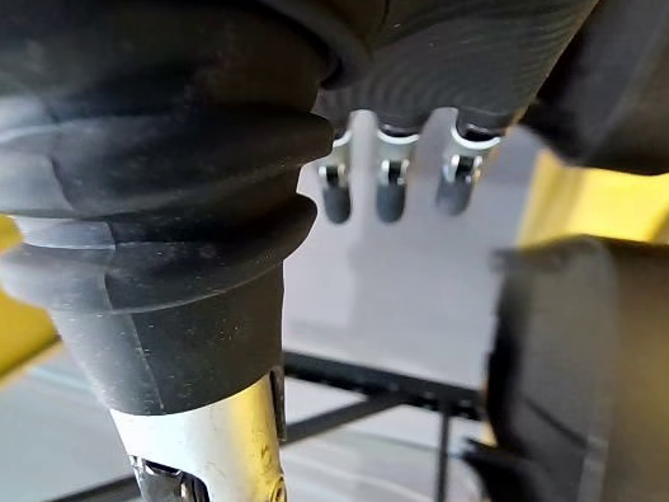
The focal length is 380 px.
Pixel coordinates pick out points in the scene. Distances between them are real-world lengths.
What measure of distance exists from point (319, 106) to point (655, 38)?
102 millimetres

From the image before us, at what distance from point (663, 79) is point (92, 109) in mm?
156

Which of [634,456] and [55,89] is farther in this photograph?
[634,456]

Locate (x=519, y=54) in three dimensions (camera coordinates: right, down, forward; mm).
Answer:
(38, -41, 80)

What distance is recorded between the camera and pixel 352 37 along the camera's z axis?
2.28 inches

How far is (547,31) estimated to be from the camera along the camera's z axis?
74 mm

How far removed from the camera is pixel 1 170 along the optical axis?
0.05 metres

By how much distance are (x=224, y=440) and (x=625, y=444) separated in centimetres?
11.1

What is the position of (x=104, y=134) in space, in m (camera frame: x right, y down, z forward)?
(-0.027, -0.013, 0.045)

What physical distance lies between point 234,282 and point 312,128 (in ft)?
0.09

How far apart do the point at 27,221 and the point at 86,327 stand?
1.8 centimetres

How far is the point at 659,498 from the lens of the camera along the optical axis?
0.319 ft

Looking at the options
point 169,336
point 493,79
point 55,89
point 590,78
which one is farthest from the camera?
point 590,78

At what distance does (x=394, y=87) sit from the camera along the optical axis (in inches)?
3.79

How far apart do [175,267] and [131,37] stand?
29 millimetres

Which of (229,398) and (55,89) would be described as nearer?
(55,89)

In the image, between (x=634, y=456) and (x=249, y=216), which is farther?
(x=634, y=456)

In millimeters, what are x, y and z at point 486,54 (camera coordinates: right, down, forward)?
(32, -41, 81)

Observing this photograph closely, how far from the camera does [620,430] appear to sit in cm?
11.0

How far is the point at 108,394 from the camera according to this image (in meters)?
0.07

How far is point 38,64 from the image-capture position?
0.132 ft

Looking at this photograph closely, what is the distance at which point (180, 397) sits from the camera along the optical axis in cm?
6.9

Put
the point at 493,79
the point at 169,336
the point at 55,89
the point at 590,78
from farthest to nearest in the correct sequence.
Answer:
the point at 590,78 > the point at 493,79 > the point at 169,336 > the point at 55,89
